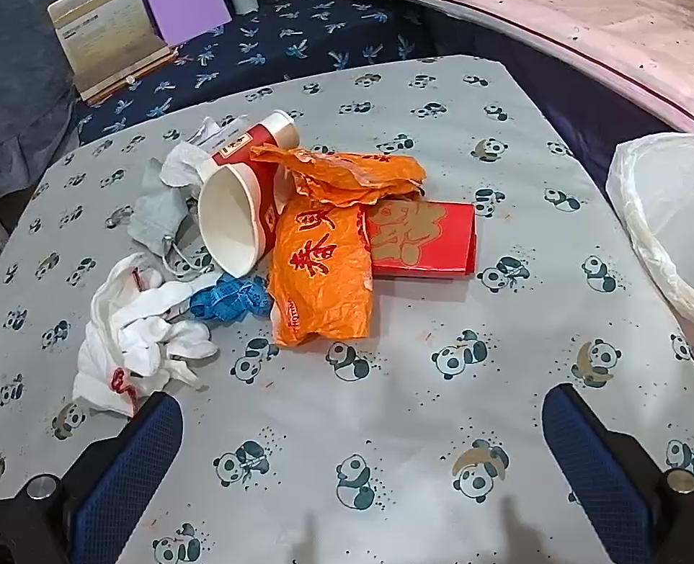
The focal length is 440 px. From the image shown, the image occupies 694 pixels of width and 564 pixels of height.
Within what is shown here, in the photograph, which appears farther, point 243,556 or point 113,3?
point 113,3

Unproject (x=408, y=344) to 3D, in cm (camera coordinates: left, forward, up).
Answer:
(-4.0, 28.4, -4.1)

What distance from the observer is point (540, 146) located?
383 mm

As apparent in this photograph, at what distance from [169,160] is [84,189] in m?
0.191

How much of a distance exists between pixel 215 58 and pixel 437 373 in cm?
72.4

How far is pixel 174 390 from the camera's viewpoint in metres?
0.292

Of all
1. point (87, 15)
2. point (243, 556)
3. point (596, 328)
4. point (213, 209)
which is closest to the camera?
point (243, 556)

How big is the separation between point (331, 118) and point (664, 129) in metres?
0.403

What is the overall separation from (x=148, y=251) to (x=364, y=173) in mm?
223

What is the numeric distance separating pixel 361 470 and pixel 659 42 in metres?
0.663

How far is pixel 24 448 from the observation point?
10.76 inches

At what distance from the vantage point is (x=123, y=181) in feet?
1.549

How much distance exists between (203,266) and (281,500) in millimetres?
203

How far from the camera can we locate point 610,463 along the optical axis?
0.073 metres

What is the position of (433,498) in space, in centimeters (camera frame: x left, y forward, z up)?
(-4.7, 22.1, -12.0)

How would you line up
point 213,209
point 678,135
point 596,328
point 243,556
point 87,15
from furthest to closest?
point 87,15 > point 678,135 > point 213,209 > point 596,328 > point 243,556

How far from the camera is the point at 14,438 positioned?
0.280 meters

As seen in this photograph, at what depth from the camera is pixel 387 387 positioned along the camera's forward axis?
0.268m

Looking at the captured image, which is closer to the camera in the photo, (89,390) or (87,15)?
(89,390)

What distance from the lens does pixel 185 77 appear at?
69.9 centimetres

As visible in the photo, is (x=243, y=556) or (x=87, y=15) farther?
(x=87, y=15)

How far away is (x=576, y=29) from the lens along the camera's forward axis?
0.452m

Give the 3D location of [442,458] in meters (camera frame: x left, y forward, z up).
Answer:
(-0.054, 0.234, -0.101)
